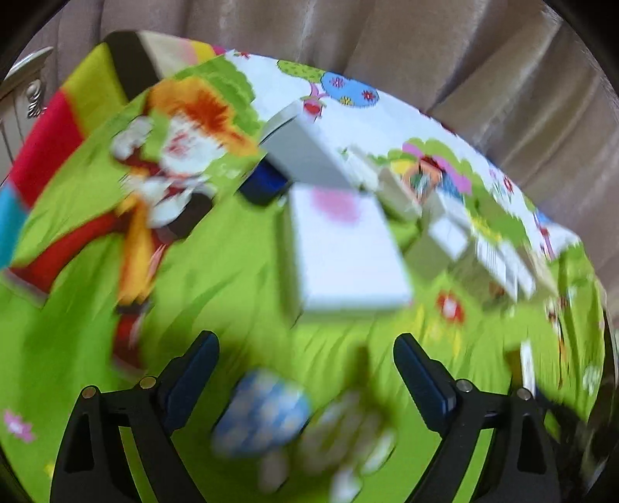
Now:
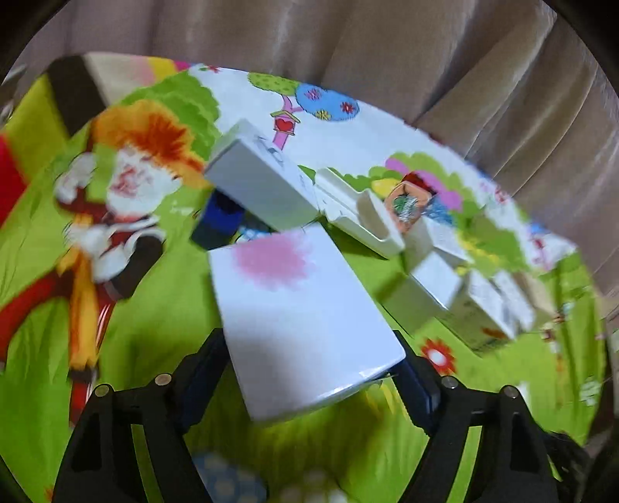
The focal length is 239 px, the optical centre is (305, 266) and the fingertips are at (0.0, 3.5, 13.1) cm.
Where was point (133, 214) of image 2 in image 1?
[185, 172]
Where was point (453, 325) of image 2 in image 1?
[462, 279]
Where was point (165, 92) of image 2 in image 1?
[208, 72]
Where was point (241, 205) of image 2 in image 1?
[287, 171]
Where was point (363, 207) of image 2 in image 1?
[386, 181]
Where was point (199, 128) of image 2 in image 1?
[238, 106]
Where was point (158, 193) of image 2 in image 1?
[206, 157]
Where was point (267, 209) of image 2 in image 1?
[310, 177]
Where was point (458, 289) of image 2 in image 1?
[466, 247]
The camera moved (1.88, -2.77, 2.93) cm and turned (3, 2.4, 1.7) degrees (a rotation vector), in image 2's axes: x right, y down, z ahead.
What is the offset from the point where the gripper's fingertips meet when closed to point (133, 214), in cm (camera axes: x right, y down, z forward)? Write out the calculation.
Match in image 1: (185, 172)
Lens distortion: too large to triangulate
Depth by eye ≈ 14.5 cm
Right of the camera ≈ -13.2 cm
Down from the camera ≈ -4.0 cm
From the fingertips = (right, down, depth) - fingertips = (-13.2, -4.0, 14.5) - (0.0, 3.5, 13.1) = (-13.2, -7.5, 1.4) cm
Would closing now pinch that exact spot? no
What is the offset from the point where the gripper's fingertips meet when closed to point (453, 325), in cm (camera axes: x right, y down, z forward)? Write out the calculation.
Match in image 1: (462, 279)
Lens distortion: too large to triangulate
Depth by eye ≈ 16.9 cm
Right of the camera ≈ 12.4 cm
Down from the camera ≈ 5.0 cm
From the fingertips = (right, down, depth) - fingertips = (12.4, 5.0, 16.9) - (0.0, 3.5, 13.1) = (12.4, 1.5, 3.8) cm
Would closing now pinch that exact spot? no
